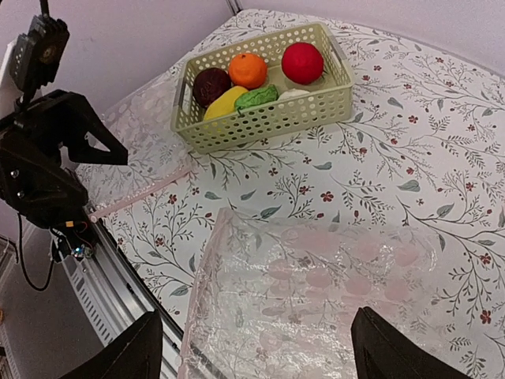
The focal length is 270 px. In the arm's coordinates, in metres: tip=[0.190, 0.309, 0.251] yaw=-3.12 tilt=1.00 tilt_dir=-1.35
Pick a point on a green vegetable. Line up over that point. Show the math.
Green vegetable: at (258, 96)
Where the gripper would land: (317, 325)
Error right in the picture ≈ -0.041 m
Error up in the picture ≈ 0.324 m
Picture right, in the arm's axes = (cos(yaw), sin(yaw)) = (cos(-3.12), sin(-3.12)) = (-1.000, -0.022)
Picture up, in the arm's axes = (-sin(yaw), cos(yaw)) = (0.022, -1.000)
Move = error right * picture right + error up * picture up = -0.041 * (-1.000, -0.022) + 0.324 * (0.022, -1.000) = (0.048, -0.323) m
New position = tip + move = (0.190, 0.309) + (0.048, -0.323) = (0.238, -0.014) m
Length of the move = sqrt(0.048^2 + (-0.323)^2) = 0.327 m
Lined up before moving (within 0.02 m)? 0.327 >= 0.02, so no
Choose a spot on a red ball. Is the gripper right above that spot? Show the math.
Red ball: at (302, 59)
Where the gripper would land: (317, 325)
Error right in the picture ≈ 0.041 m (measured parallel to the ground, though from here the point appears left of the landing spot)
Error up in the picture ≈ 0.396 m
Picture right, in the arm's axes = (cos(yaw), sin(yaw)) = (cos(-3.12), sin(-3.12)) = (-1.000, -0.022)
Picture up, in the arm's axes = (-sin(yaw), cos(yaw)) = (0.022, -1.000)
Move = error right * picture right + error up * picture up = 0.041 * (-1.000, -0.022) + 0.396 * (0.022, -1.000) = (-0.032, -0.397) m
New position = tip + move = (0.190, 0.309) + (-0.032, -0.397) = (0.158, -0.088) m
Length of the move = sqrt((-0.032)^2 + (-0.397)^2) = 0.398 m
Lined up (within 0.02 m)? 0.398 >= 0.02, so no
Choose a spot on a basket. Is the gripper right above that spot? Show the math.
Basket: at (328, 102)
Where the gripper would land: (317, 325)
Error right in the picture ≈ 0.061 m
Error up in the picture ≈ 0.293 m
Picture right, in the arm's axes = (cos(yaw), sin(yaw)) = (cos(-3.12), sin(-3.12)) = (-1.000, -0.022)
Picture up, in the arm's axes = (-sin(yaw), cos(yaw)) = (0.022, -1.000)
Move = error right * picture right + error up * picture up = 0.061 * (-1.000, -0.022) + 0.293 * (0.022, -1.000) = (-0.055, -0.294) m
New position = tip + move = (0.190, 0.309) + (-0.055, -0.294) = (0.135, 0.015) m
Length of the move = sqrt((-0.055)^2 + (-0.294)^2) = 0.299 m
Lined up (within 0.02 m)? 0.299 >= 0.02, so no
